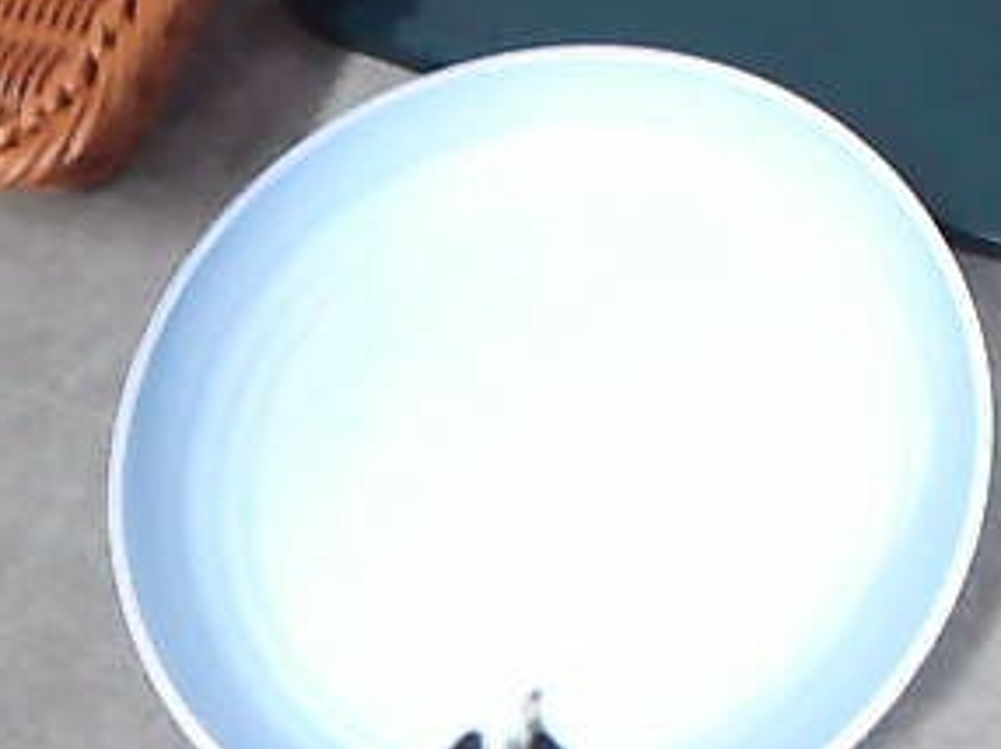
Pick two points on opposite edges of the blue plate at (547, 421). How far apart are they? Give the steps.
Physical size ~ 19.8 cm
Edge pixels: (113, 447), (992, 456)
Size in the image = sqrt((992 - 113)**2 + (456 - 447)**2) = 879 px
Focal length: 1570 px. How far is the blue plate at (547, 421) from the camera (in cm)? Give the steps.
Distance from the camera = focal length * physical size / size in the image = 1570 * 19.8 / 879 = 35.4 cm
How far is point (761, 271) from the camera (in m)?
0.38
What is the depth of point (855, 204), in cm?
35.7
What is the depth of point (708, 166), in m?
0.38
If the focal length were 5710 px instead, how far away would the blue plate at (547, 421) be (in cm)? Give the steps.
Distance from the camera = focal length * physical size / size in the image = 5710 * 19.8 / 879 = 128.6 cm
